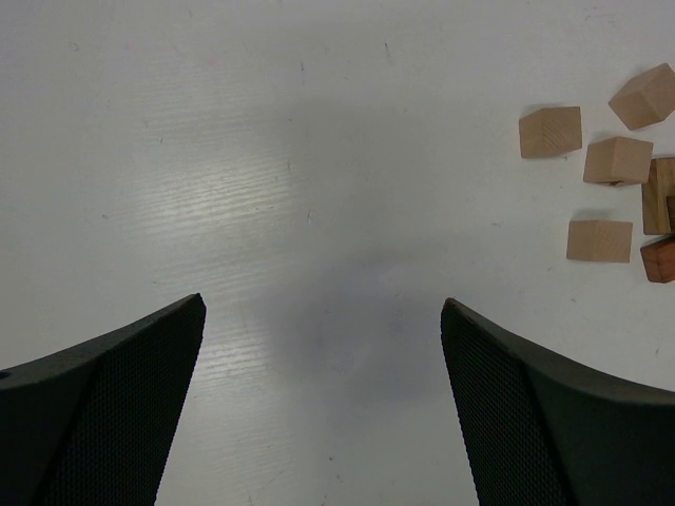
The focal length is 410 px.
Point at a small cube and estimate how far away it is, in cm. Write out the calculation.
Pixel: (594, 239)
Edges: (598, 260), (600, 220)
Size in pixels = sqrt((600 - 598)^2 + (260 - 220)^2) = 40 px
Real size ≈ 2.9 cm
Depth = focal length * real size / size in pixels = 410 * 2.9 / 40 = 29.7 cm
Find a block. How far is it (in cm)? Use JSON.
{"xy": [645, 100], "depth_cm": 29.8}
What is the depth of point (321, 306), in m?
0.304
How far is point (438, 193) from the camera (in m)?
0.310
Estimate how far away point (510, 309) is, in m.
0.322
